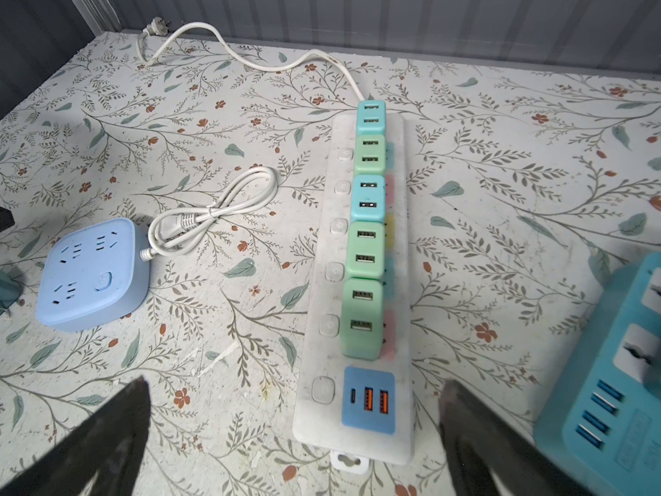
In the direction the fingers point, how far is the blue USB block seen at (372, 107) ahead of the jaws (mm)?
226 mm
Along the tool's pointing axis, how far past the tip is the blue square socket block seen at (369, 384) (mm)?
72 mm
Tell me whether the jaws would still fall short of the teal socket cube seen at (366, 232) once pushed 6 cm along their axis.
Yes
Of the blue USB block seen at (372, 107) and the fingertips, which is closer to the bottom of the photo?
The fingertips
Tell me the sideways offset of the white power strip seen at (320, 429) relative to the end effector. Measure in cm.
Right 1.9 cm
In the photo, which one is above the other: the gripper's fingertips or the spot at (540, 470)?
The gripper's fingertips
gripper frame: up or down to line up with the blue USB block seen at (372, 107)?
Up
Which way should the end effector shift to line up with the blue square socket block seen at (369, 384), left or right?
Right
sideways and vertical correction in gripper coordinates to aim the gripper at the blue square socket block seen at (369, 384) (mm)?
Right 53 mm, down 93 mm
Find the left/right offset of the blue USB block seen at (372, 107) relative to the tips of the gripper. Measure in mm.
Right 75 mm
